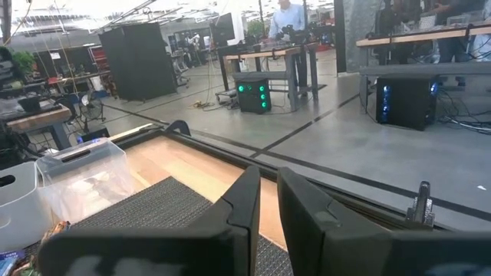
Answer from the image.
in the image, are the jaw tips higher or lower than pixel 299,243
higher

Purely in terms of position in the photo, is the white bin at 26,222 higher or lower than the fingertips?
lower

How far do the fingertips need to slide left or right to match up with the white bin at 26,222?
left by 338 mm

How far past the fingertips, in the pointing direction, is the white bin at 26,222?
201 mm

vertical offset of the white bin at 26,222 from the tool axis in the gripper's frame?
down by 192 mm

